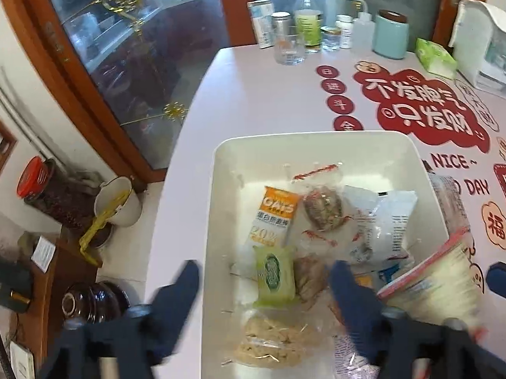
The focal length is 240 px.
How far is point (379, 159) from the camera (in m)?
0.294
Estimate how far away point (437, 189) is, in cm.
25.5
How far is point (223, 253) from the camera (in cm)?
25.8
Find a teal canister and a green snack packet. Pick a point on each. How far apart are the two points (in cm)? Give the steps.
Teal canister: at (392, 25), depth: about 42.7 cm
Green snack packet: at (274, 262), depth: about 24.7 cm
Offset in the image plane: about 63.3 cm
Depth offset = 42.7 - 24.7 = 18.0 cm
Distance = sqrt(offset in the image plane^2 + depth offset^2) = sqrt(63.3^2 + 18.0^2) = 65.8 cm
